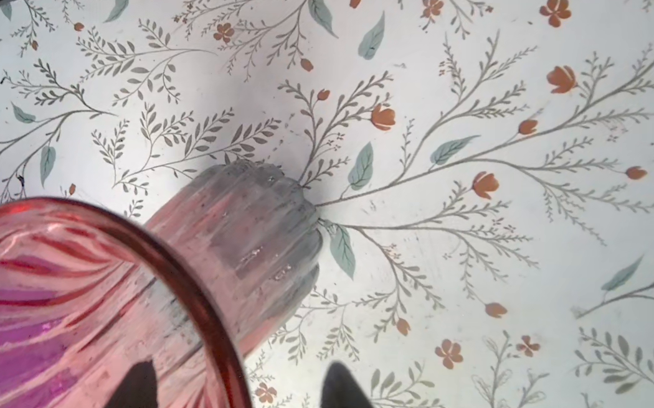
distance from camera to the point at <364, 12> ... 29 centimeters
depth margin the point at <533, 64> over the point at <177, 260> ... 20 centimeters
camera depth of the point at <345, 53> ... 29 centimeters
the point at <597, 173> camera range ... 29 centimeters
lens-to-point at <101, 168> distance ... 31 centimeters
viewer distance to the point at <577, 386> ... 31 centimeters
